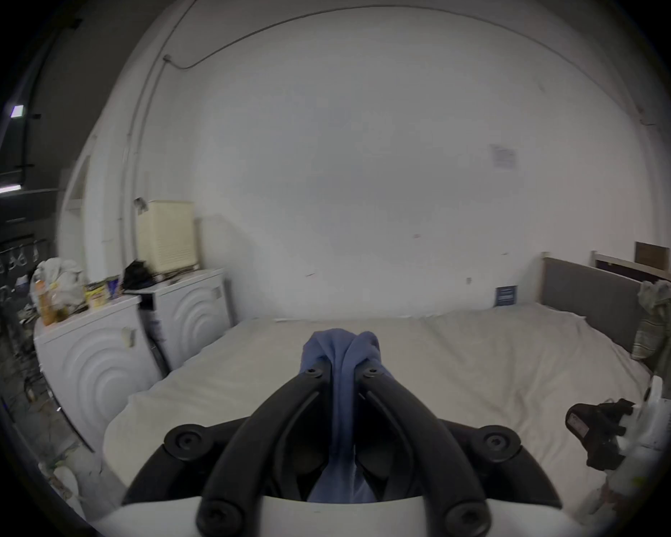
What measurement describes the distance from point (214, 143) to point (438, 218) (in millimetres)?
1729

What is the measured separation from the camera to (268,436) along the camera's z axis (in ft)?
0.153

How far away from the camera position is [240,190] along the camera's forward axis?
127.2 cm

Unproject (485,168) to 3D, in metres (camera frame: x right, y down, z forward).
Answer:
(0.931, -0.631, 0.956)

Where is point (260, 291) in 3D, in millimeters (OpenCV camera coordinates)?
(-522, 158, 1357)

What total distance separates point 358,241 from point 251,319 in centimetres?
83.6

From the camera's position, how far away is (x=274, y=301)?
1.346 m

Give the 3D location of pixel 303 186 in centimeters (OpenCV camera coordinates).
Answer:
(-19.9, -50.3, 119.2)

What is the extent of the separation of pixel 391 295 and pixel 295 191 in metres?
0.868

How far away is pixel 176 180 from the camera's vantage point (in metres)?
1.374

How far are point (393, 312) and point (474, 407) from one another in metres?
0.809

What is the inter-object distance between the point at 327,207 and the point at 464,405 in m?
1.153

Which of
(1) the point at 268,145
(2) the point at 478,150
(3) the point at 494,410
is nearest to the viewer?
(3) the point at 494,410

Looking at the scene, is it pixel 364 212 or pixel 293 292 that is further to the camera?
pixel 293 292

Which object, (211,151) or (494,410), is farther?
(211,151)

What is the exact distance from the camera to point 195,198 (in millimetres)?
1356

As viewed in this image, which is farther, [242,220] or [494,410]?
[242,220]

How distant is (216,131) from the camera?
1.241 m

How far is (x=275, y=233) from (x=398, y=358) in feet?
3.323

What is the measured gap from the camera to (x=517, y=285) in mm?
1024

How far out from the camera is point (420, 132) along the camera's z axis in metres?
1.001

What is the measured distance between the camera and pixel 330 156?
3.714 feet

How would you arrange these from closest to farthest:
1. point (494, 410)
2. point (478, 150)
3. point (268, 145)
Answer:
point (494, 410) < point (478, 150) < point (268, 145)
